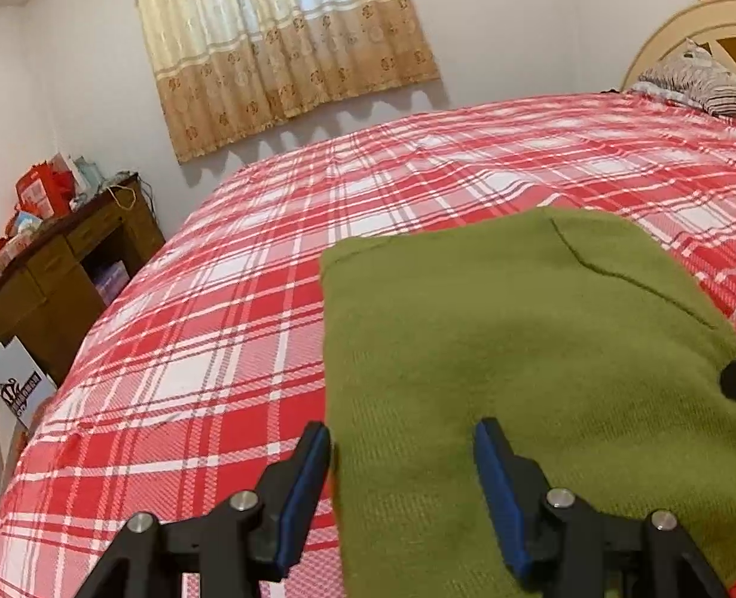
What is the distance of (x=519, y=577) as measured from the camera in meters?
0.054

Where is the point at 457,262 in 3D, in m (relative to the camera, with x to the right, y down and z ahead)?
(0.052, -0.022, 0.211)

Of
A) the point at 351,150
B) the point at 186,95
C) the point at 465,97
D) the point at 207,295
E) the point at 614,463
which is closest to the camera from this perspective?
the point at 614,463

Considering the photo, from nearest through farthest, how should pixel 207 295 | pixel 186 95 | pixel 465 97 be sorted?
1. pixel 207 295
2. pixel 186 95
3. pixel 465 97

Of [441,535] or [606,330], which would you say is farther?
[606,330]

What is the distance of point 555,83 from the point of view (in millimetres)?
1732

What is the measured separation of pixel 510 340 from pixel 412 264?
0.314ft

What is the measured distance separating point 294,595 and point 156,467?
121mm

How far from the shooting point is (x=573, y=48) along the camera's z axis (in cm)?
160.0

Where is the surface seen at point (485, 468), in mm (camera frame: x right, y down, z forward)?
(33, 47, 91)

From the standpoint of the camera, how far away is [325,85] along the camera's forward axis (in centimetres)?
168.0

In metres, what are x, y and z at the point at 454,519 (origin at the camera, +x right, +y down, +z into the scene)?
(0.024, 0.063, 0.089)

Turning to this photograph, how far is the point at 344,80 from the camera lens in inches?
66.07

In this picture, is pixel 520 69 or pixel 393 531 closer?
pixel 393 531

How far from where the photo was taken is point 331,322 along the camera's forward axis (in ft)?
0.631

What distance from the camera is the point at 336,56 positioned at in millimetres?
1605

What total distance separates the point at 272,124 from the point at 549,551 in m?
2.049

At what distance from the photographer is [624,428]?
0.300 ft

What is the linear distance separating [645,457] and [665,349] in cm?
4.8

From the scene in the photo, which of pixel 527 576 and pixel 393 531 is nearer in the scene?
pixel 527 576

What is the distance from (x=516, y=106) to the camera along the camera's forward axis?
941 millimetres

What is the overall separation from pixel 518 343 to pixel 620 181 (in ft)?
1.105

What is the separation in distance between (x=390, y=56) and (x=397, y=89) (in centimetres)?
20.3
